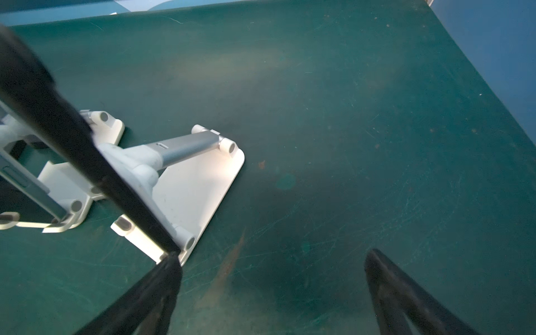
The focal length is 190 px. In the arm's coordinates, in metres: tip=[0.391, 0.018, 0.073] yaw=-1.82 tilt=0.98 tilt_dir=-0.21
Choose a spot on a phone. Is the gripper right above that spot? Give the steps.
Phone: at (68, 126)
Going straight down, the gripper lands at: (272, 270)
Gap right in the image ≈ -0.070 m
Gap up in the image ≈ 0.040 m
Image right, in the arm's axes = (cos(yaw), sin(yaw)) = (cos(-1.82), sin(-1.82)) = (-0.247, -0.969)
Image up, in the arm's axes = (-sin(yaw), cos(yaw)) = (0.969, -0.247)
Move = gap right * image right + gap up * image up = -0.070 * (-0.247, -0.969) + 0.040 * (0.969, -0.247) = (0.056, 0.058) m
Goal = tip + move = (0.391, 0.018) + (0.056, 0.058) = (0.447, 0.076) m
Distance to move = sqrt(0.056^2 + 0.058^2) = 0.081 m
Lined up (within 0.02 m)? 0.081 >= 0.02, so no
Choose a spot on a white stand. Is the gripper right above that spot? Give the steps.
White stand: at (197, 179)
Going straight down, the gripper lands at: (272, 270)
Gap right in the image ≈ -0.073 m
Gap up in the image ≈ 0.071 m
Image right, in the arm's axes = (cos(yaw), sin(yaw)) = (cos(-1.82), sin(-1.82)) = (-0.247, -0.969)
Image up, in the arm's axes = (-sin(yaw), cos(yaw)) = (0.969, -0.247)
Move = gap right * image right + gap up * image up = -0.073 * (-0.247, -0.969) + 0.071 * (0.969, -0.247) = (0.087, 0.053) m
Goal = tip + move = (0.391, 0.018) + (0.087, 0.053) = (0.478, 0.071) m
Distance to move = sqrt(0.087^2 + 0.053^2) = 0.102 m
Lined up (within 0.02 m)? 0.102 >= 0.02, so no
